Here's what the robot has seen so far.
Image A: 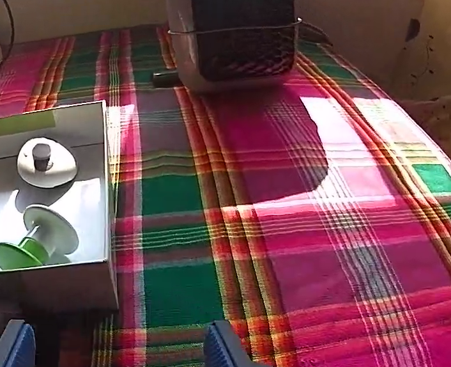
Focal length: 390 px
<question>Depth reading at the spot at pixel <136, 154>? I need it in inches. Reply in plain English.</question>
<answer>It's roughly 10.8 in from the lens.</answer>
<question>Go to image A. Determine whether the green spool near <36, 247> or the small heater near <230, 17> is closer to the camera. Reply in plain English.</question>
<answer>The green spool is nearer the lens.</answer>
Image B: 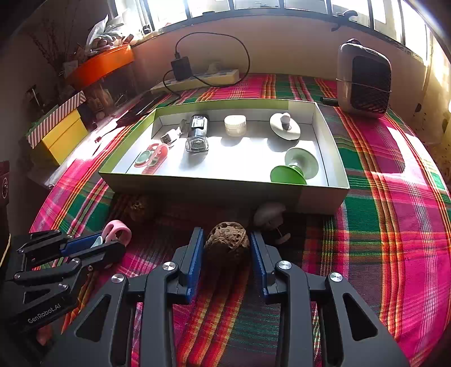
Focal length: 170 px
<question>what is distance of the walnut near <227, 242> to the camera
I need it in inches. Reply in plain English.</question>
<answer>The camera is 4.0 in from the walnut near <227, 242>.</answer>
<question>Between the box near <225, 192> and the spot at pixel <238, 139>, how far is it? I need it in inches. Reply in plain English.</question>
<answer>About 3.9 in.</answer>
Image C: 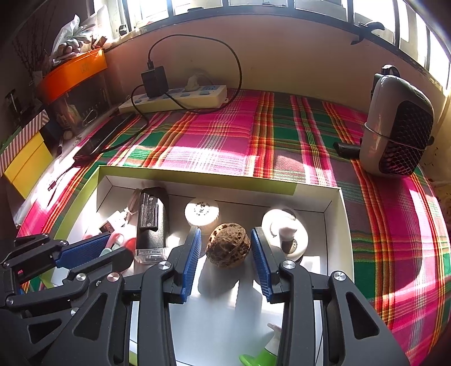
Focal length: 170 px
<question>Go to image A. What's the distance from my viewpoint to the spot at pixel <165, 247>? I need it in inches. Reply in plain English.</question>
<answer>Looks like 8.2 in.</answer>
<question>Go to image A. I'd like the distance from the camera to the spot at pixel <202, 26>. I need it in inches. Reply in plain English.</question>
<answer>Around 12.0 in.</answer>
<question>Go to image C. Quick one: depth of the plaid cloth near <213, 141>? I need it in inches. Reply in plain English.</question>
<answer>Estimated at 8.8 in.</answer>
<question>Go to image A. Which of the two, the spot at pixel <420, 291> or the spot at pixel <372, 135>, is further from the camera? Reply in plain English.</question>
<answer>That would be the spot at pixel <372, 135>.</answer>
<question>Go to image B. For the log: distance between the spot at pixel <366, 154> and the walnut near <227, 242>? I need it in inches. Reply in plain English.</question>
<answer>8.0 in or so.</answer>
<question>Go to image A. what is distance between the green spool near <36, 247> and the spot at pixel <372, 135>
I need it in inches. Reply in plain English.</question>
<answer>Just about 10.8 in.</answer>
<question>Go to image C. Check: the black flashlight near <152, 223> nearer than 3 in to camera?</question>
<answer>no</answer>
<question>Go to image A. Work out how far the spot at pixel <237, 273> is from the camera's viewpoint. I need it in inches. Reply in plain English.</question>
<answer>I'd say 7.7 in.</answer>
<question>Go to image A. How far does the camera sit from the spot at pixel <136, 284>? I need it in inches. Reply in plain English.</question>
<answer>Looks like 7.3 in.</answer>
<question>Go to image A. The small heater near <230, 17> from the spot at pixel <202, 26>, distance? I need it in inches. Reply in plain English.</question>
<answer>About 1.0 in.</answer>
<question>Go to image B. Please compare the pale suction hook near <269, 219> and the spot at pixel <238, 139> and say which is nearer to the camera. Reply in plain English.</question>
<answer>Looks like the pale suction hook near <269, 219>.</answer>
